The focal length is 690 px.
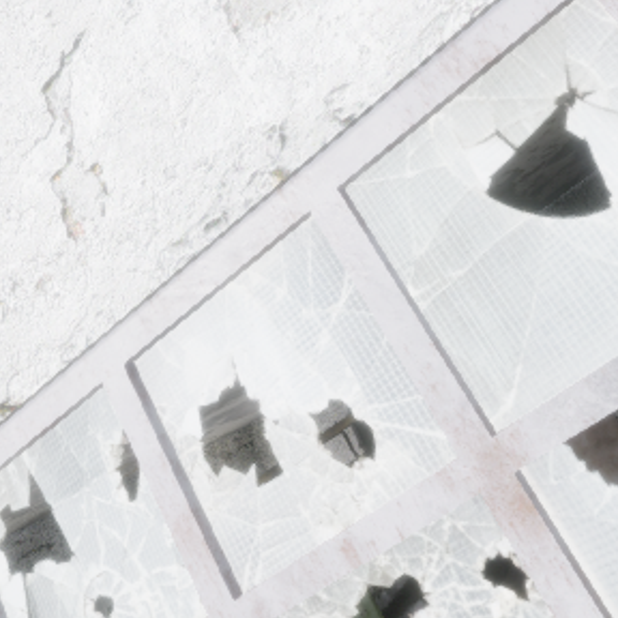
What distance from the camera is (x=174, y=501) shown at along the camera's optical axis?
3169 millimetres

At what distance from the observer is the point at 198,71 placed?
9.33 feet

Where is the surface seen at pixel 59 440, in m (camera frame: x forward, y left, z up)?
(12.98, 4.02, -2.00)

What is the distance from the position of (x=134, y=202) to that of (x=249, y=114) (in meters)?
0.69

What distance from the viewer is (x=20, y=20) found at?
3371 mm

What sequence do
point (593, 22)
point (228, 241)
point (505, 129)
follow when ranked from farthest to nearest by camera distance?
point (505, 129) → point (593, 22) → point (228, 241)

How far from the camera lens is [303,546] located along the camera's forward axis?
13340mm

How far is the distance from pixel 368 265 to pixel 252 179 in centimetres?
60

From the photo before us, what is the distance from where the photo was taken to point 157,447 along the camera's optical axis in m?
3.19

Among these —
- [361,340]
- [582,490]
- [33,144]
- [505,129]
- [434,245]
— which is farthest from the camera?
[361,340]

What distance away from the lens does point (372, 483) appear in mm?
15884

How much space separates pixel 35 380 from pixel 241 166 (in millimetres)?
1465

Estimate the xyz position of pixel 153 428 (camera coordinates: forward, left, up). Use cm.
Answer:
(320, 62, -46)

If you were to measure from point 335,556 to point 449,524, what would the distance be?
45.3 feet

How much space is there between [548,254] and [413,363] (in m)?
18.5

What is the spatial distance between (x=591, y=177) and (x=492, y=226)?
5150 mm

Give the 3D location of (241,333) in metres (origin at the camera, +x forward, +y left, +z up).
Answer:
(13.08, 1.13, -0.33)

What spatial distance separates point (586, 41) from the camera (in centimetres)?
842

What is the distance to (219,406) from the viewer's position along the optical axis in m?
19.2

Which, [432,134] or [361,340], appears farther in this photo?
[361,340]

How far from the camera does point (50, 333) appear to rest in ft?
11.2

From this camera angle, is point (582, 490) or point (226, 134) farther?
point (582, 490)

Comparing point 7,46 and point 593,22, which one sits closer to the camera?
point 7,46
